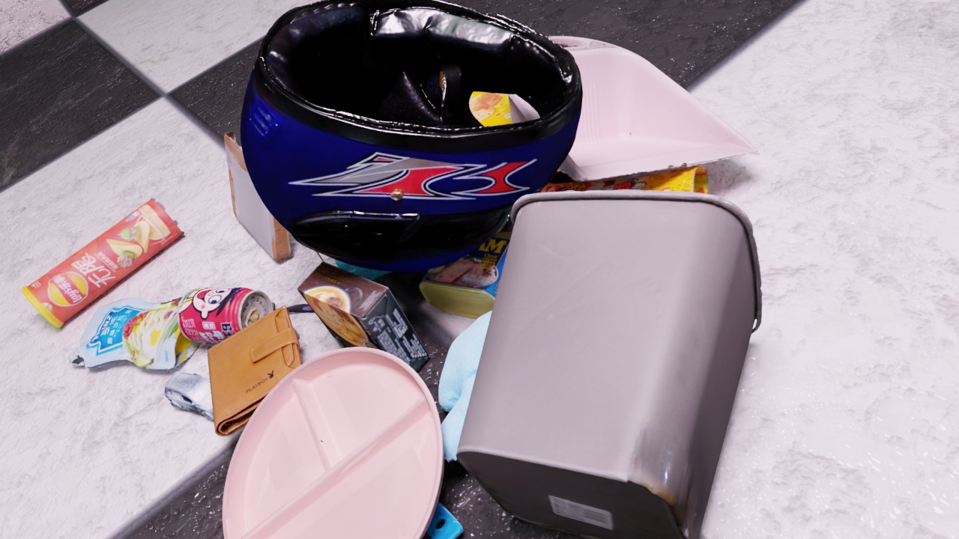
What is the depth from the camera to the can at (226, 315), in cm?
82.0
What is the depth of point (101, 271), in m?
0.95
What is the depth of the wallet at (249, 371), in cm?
72.9
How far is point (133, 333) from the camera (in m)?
0.86
